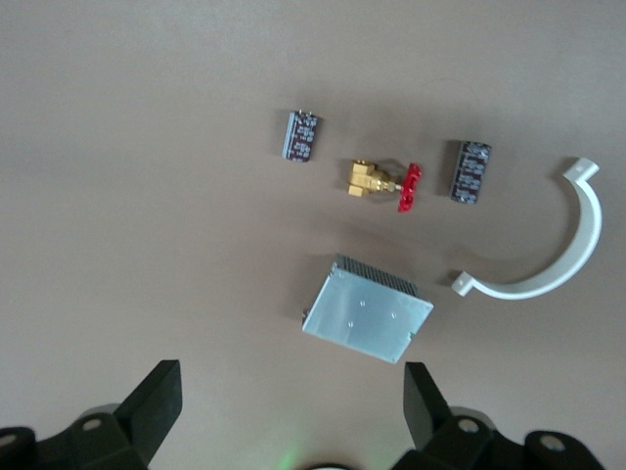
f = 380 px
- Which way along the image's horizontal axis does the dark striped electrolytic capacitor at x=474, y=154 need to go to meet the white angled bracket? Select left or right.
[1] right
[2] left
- [1] right
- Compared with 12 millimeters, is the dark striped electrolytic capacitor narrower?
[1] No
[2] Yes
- [1] No
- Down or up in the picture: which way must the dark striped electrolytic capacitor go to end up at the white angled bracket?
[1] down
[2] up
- [1] down
